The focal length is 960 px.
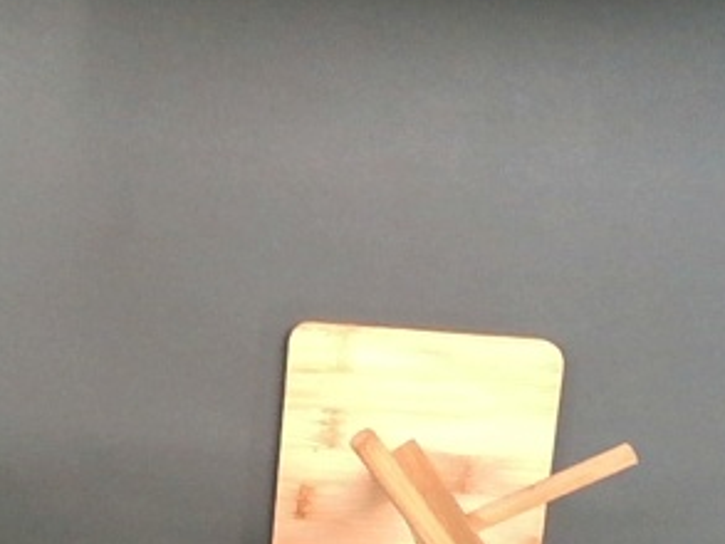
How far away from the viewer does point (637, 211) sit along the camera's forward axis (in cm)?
59.7

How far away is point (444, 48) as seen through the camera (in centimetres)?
57.8

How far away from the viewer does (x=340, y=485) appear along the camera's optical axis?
1.903 feet

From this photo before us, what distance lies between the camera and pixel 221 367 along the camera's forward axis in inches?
22.58

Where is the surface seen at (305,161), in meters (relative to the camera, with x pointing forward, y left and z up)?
(0.572, 0.035, 0.065)

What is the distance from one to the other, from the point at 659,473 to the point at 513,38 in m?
0.277

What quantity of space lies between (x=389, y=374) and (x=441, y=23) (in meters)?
0.208

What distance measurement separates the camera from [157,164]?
0.562 metres

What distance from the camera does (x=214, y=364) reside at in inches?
22.55

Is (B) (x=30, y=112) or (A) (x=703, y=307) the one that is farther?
(A) (x=703, y=307)

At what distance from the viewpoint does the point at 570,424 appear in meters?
0.600

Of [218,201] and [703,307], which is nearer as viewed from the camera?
[218,201]

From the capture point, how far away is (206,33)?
0.561 m

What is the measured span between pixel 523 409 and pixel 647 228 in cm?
13.0

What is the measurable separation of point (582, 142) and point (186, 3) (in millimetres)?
246

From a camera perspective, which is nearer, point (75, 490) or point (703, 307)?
point (75, 490)

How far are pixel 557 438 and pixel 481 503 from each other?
6.1 cm

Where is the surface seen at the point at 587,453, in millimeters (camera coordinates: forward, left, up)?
(603, -135, -112)

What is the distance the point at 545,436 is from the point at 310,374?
5.74 inches

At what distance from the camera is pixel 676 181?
59.9 cm

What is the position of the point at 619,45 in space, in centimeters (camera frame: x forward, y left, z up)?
(59.0, -14.7, 13.1)
